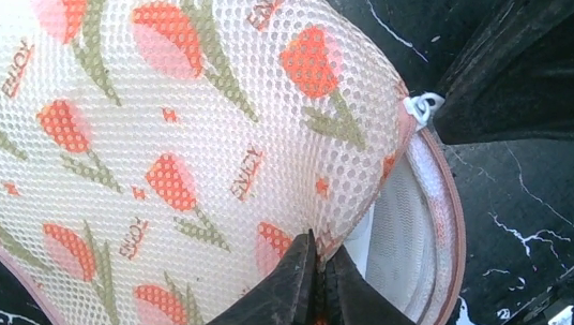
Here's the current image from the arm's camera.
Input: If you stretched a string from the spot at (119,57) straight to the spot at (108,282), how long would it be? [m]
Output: 0.091 m
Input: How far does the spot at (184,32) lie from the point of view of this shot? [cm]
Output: 16.5 cm
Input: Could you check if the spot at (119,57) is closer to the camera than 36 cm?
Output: Yep
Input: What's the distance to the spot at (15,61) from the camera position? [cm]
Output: 17.4 cm
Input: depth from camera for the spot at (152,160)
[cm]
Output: 17.8 cm
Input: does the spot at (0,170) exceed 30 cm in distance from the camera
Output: Nope
